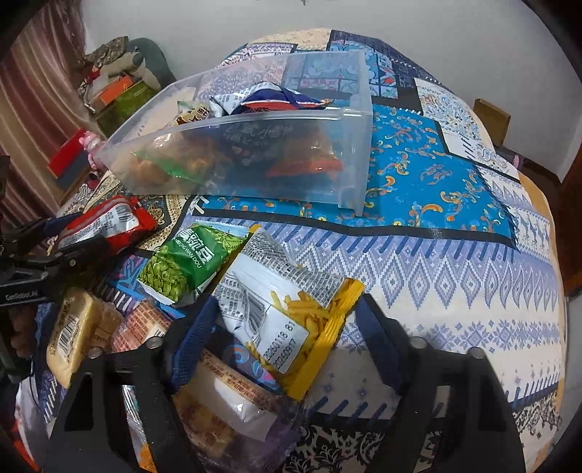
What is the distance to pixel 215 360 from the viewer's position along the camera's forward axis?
0.09m

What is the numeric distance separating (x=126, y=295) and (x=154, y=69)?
162.8 cm

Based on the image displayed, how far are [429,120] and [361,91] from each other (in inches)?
7.05

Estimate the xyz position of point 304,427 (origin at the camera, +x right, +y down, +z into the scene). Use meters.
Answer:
(0.009, 0.088, 0.079)

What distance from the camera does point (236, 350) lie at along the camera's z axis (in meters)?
0.11

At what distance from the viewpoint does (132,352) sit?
0.209 feet

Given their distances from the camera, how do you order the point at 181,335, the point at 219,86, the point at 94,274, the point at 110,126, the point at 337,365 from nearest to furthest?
1. the point at 181,335
2. the point at 337,365
3. the point at 94,274
4. the point at 219,86
5. the point at 110,126

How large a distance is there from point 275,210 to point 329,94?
0.17m

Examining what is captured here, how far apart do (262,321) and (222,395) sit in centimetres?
4.0

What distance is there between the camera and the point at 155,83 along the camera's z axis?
3.435 ft

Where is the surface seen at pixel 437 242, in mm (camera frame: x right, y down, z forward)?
(96, 0, 118)

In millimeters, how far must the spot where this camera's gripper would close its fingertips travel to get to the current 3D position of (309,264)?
27

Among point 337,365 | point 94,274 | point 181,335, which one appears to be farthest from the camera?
point 94,274

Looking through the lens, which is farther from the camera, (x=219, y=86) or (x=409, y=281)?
(x=219, y=86)

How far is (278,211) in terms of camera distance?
15.7 centimetres

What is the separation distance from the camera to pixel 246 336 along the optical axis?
9.8cm

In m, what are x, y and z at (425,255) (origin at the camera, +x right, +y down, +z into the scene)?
(0.085, 0.008, 0.118)

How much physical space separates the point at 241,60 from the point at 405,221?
0.44 metres

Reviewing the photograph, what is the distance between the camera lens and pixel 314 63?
0.18 m

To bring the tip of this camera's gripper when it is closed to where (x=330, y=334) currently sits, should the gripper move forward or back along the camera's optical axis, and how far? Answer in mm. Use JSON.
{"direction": "back", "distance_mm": 31}

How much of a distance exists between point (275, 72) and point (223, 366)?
0.27 meters

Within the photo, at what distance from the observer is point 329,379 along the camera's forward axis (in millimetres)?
93

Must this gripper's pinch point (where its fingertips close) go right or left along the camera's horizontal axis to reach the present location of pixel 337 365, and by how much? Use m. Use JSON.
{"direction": "right", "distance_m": 0.025}

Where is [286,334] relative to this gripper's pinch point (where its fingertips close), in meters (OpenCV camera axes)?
(0.000, 0.003, -0.039)

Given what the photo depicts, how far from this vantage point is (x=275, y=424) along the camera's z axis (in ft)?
0.24

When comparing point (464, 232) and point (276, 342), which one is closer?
point (276, 342)

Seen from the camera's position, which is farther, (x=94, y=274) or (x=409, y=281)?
(x=94, y=274)
